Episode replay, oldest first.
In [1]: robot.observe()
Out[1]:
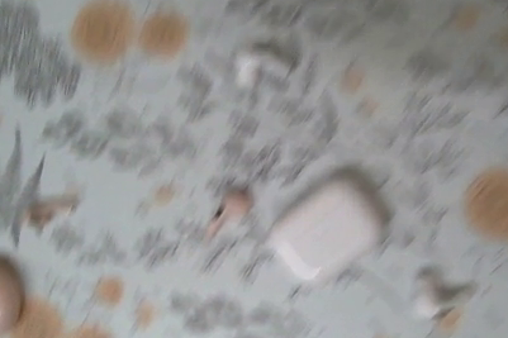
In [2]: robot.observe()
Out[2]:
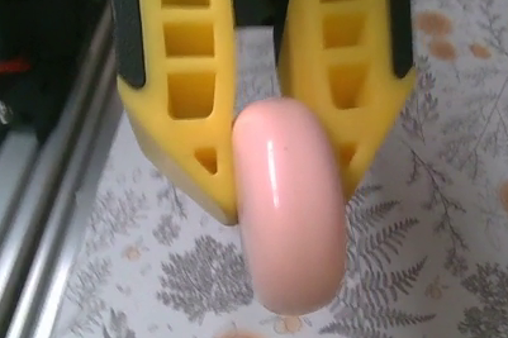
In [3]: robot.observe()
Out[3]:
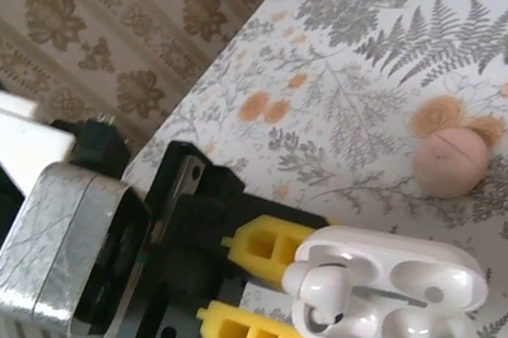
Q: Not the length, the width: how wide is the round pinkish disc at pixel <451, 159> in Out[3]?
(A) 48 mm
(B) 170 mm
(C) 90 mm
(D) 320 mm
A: A
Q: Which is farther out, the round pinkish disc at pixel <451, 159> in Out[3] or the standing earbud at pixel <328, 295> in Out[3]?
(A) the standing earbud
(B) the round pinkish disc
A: B
